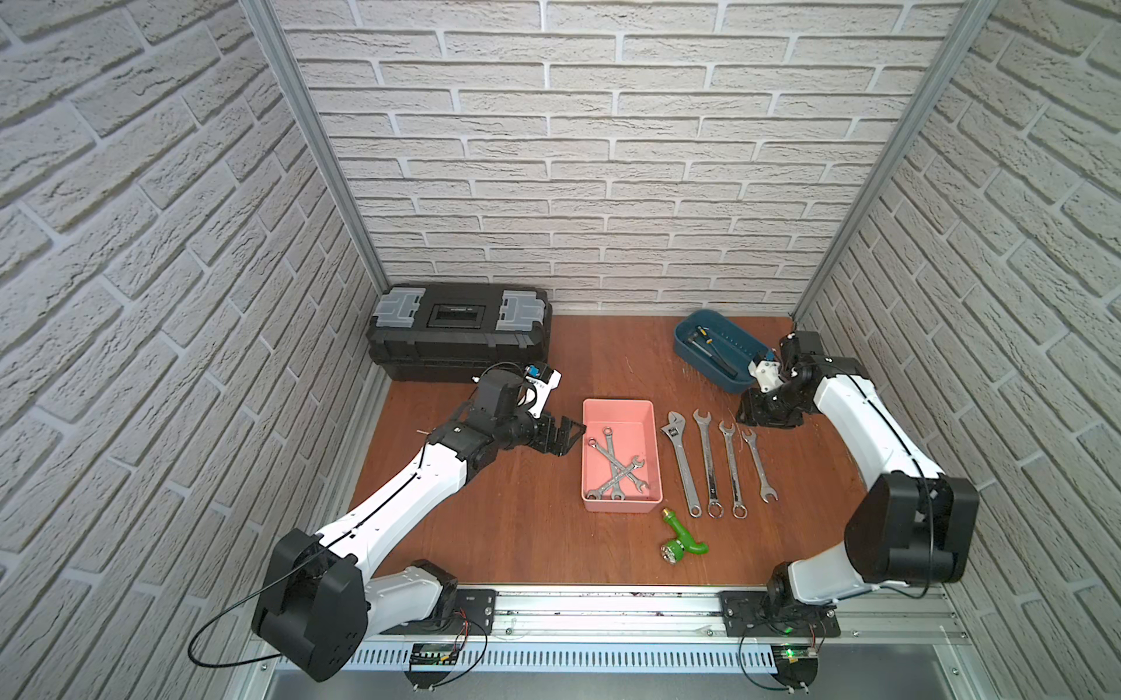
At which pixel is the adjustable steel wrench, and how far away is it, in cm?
(674, 430), 98.3 cm
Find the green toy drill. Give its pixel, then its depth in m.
(674, 550), 0.794 m
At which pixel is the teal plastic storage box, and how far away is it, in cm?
(708, 342), 115.5 cm
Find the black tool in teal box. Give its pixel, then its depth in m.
(700, 336), 1.170 m
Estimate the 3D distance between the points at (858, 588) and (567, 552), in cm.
48.1
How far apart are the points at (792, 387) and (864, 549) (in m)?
0.259
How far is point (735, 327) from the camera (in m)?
1.120
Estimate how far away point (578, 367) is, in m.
1.115
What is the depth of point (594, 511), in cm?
87.6
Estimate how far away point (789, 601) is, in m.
0.658
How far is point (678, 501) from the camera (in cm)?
88.8
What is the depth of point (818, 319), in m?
1.189
